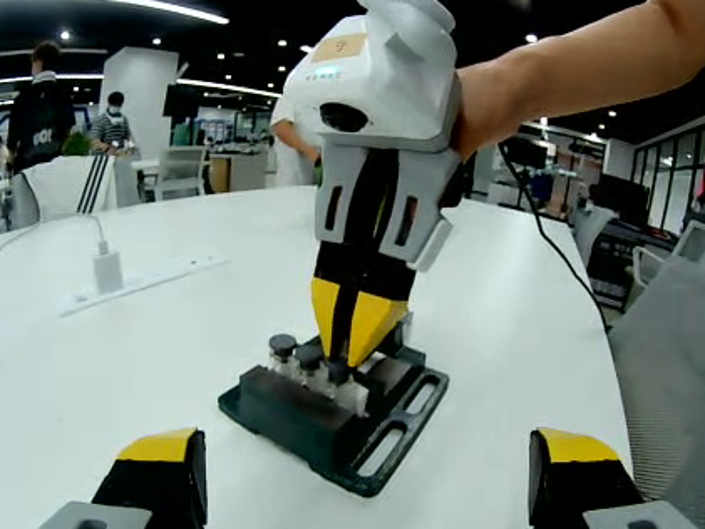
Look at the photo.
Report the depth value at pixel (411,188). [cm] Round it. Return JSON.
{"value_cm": 18}

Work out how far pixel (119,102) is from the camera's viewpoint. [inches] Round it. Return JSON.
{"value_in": 133}

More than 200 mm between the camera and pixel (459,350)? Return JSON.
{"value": true}

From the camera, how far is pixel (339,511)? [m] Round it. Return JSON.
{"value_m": 0.17}

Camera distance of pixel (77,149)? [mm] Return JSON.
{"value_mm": 2301}

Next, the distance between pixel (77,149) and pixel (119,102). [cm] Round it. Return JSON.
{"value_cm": 154}

